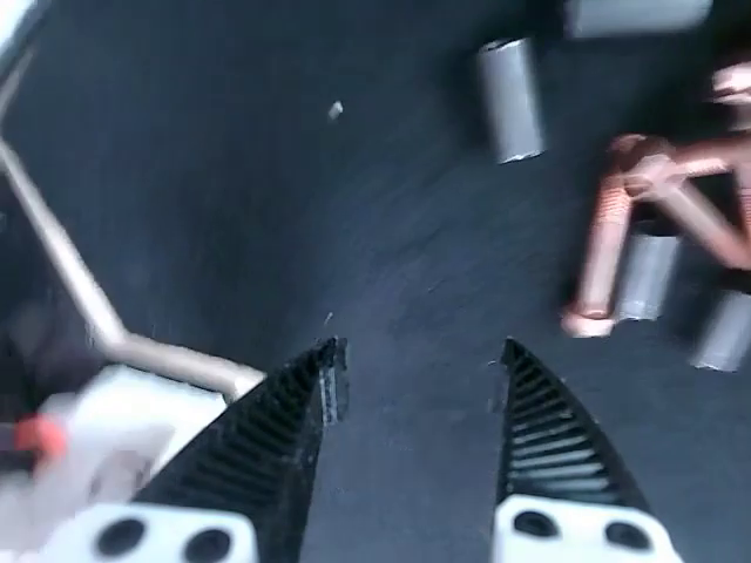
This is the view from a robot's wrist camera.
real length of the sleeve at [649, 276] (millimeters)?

34 mm.

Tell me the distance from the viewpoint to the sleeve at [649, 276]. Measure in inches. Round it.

8 in.

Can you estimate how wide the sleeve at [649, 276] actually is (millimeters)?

19 mm.

